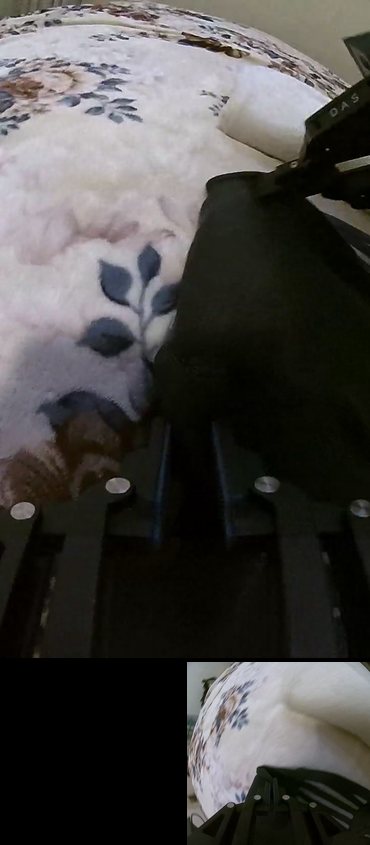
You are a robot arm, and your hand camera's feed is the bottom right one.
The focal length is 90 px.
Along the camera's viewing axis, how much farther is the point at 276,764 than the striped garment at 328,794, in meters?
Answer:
0.045 meters
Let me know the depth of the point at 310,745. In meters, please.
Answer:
0.106 meters
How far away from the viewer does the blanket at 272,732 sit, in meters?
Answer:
0.130 meters
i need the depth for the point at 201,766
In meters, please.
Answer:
0.249 meters
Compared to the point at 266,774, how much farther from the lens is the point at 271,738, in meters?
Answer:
0.023 meters
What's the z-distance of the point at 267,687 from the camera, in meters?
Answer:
0.139 meters
